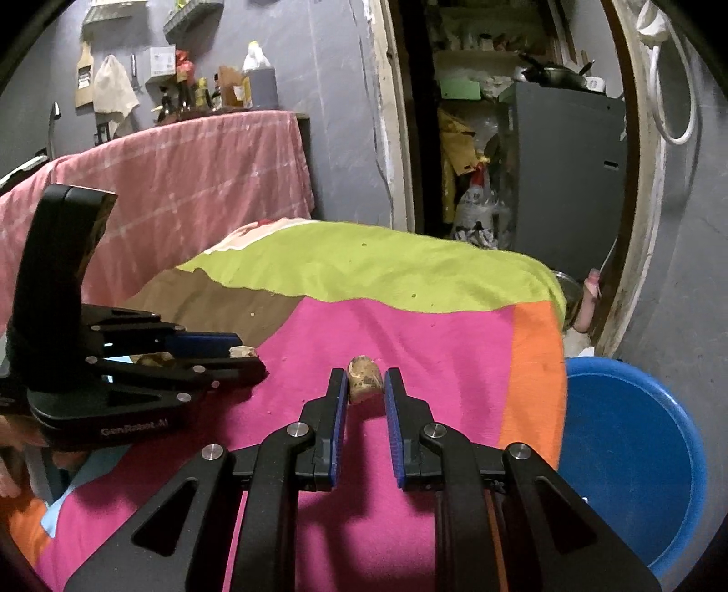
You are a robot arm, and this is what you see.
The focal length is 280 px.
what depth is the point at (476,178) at Approx. 52.8 inches.
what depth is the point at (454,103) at Approx. 51.5 inches.
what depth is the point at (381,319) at Approx. 7.4 inches.
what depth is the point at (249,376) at Approx. 6.1 inches.
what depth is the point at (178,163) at Approx. 13.6 inches.
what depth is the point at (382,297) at Approx. 8.5 inches.
